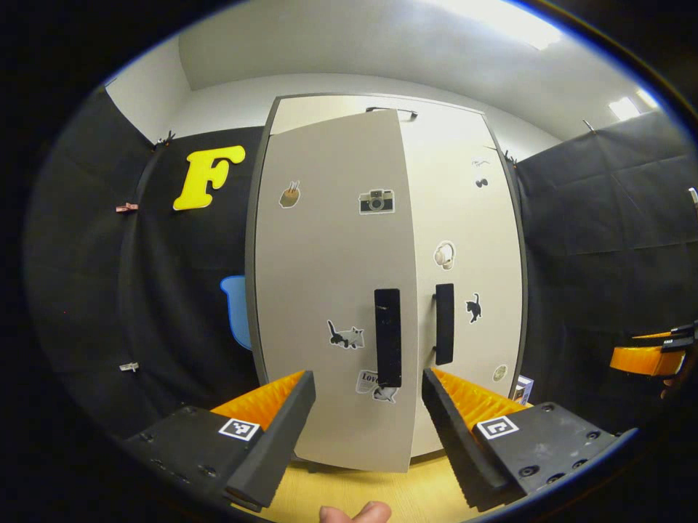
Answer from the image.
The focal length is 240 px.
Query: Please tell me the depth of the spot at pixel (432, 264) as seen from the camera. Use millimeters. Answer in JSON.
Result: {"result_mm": 300}
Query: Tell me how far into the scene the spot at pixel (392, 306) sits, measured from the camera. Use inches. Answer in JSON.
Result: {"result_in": 10.6}
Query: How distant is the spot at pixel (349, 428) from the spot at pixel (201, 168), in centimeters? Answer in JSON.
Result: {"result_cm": 106.8}
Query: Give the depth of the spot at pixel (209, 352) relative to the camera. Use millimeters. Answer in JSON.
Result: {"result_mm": 704}
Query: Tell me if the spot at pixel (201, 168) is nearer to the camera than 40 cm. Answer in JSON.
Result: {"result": false}
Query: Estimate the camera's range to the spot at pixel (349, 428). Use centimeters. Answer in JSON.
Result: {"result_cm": 28.5}
